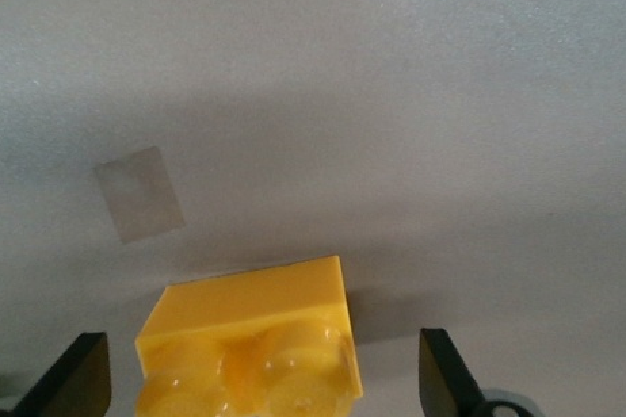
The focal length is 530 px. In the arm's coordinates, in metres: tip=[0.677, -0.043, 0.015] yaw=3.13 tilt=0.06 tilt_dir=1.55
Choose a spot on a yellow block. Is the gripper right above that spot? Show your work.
Yellow block: pixel (248, 355)
Where the gripper would land: (266, 340)
Offset right in the picture ≈ -0.004 m
Offset up in the picture ≈ 0.001 m
Picture right, in the arm's axes = (cos(yaw), sin(yaw)) = (cos(3.13), sin(3.13)) = (-1.000, 0.012)
Picture up, in the arm's axes = (-sin(yaw), cos(yaw)) = (-0.012, -1.000)
Move = offset right × picture right + offset up × picture up = -0.004 × (-1.000, 0.012) + 0.001 × (-0.012, -1.000) = (0.004, -0.001) m
Target = tip + move = (0.677, -0.043) + (0.004, -0.001) = (0.681, -0.044) m
Distance to move = √(0.004² + (-0.001)²) = 0.004 m
Lined up (within 0.02 m)? 0.004 < 0.02, so yes
